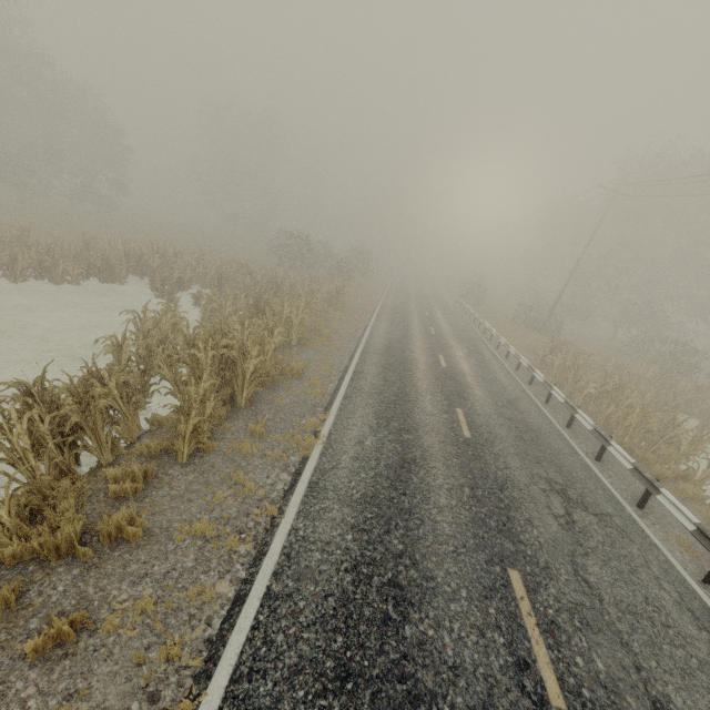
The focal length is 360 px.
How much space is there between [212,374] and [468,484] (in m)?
6.33

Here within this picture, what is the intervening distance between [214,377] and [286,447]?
2348 millimetres

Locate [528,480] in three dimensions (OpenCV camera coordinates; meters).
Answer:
(3.99, 2.89, 8.15)

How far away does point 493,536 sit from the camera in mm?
6188

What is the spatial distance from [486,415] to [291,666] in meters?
8.90

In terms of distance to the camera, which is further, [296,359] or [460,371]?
[460,371]

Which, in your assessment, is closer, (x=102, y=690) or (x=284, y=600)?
(x=102, y=690)

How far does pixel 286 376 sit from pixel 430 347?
8677mm

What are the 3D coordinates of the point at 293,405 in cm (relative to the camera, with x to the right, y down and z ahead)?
(-165, 136, 954)

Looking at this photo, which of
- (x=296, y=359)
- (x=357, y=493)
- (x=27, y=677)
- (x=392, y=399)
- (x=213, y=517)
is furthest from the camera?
(x=296, y=359)

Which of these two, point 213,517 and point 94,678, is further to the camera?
point 213,517

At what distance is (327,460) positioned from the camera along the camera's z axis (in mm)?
7316

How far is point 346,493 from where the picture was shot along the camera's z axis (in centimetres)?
649

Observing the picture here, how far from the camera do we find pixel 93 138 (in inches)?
1339

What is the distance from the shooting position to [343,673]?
3812mm

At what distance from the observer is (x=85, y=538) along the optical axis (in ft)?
15.8

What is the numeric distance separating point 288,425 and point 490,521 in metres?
4.77

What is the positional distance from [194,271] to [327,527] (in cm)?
1932

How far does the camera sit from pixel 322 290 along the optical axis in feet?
72.4

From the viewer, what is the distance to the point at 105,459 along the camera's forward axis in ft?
20.6

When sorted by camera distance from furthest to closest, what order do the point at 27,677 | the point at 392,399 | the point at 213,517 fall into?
the point at 392,399
the point at 213,517
the point at 27,677

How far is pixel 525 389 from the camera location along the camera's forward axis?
14.9 m

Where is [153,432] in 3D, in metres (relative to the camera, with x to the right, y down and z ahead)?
(-4.15, 1.59, 7.32)
